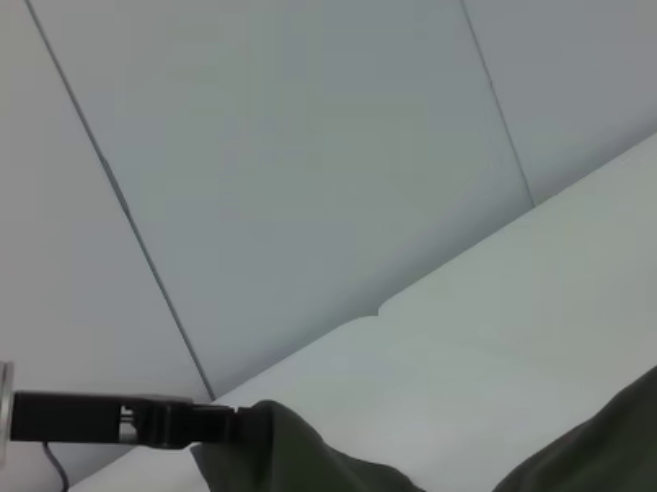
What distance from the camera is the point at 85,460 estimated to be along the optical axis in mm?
843

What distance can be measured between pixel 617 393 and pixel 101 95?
0.466 metres

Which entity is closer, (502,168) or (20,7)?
(20,7)

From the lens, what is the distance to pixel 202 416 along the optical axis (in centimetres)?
60.2

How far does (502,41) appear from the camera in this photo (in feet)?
3.240

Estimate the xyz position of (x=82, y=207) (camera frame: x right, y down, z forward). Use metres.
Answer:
(-0.203, -0.032, 0.818)

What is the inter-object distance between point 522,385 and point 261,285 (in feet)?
0.982

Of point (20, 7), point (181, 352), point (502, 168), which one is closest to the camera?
point (20, 7)

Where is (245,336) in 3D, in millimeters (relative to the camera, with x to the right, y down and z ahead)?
(-75, 82, 900)

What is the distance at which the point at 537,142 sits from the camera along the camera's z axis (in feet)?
3.360

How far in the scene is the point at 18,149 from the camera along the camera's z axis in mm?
788

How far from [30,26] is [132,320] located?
0.257m

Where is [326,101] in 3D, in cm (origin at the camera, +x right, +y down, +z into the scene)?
(-0.2, -13.4, 90.7)

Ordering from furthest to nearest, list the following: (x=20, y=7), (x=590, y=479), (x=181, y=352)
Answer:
(x=181, y=352)
(x=20, y=7)
(x=590, y=479)

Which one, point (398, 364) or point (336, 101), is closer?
point (398, 364)

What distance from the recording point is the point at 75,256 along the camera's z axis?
32.33 inches

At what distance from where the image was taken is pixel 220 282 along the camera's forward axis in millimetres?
883

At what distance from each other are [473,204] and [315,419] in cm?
33.5

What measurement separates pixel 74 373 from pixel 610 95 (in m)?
0.623

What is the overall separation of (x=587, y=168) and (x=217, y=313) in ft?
1.438

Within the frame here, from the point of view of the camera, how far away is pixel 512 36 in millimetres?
992

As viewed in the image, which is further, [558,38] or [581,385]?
[558,38]

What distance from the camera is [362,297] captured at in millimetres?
948
